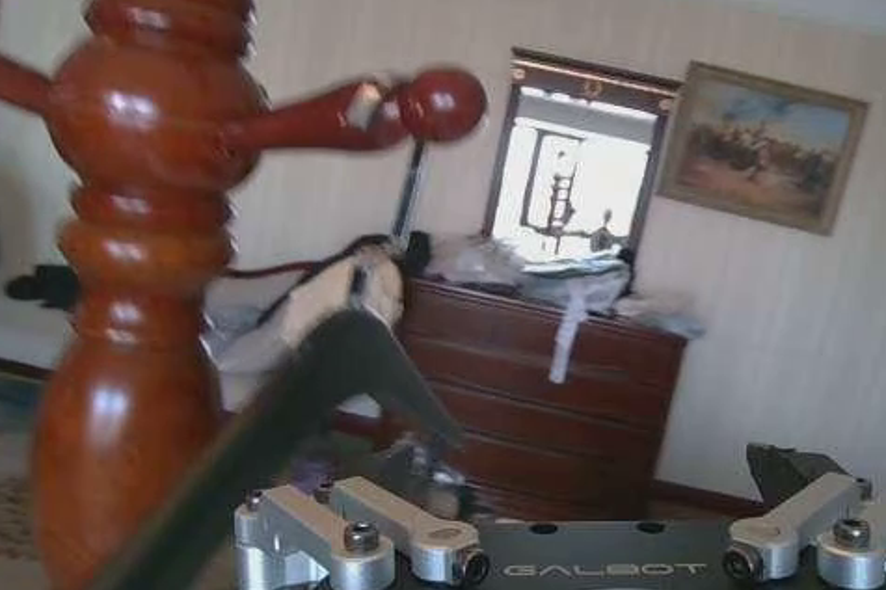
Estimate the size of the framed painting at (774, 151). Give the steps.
Actual size ≈ 81.5 cm
Edges: (673, 127), (849, 169)
Size in the image = √((849 − 673)² + (169 − 127)²) = 181 px
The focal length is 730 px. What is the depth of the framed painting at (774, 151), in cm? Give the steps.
Distance from the camera = focal length × actual size / size in the image = 730 × 81.5 / 181 = 328.7 cm
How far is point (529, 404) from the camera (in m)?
2.997
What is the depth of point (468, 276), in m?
2.985
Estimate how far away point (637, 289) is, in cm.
341.1
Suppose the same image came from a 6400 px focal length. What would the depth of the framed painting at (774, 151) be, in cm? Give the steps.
Distance from the camera = focal length × actual size / size in the image = 6400 × 81.5 / 181 = 2881.8 cm
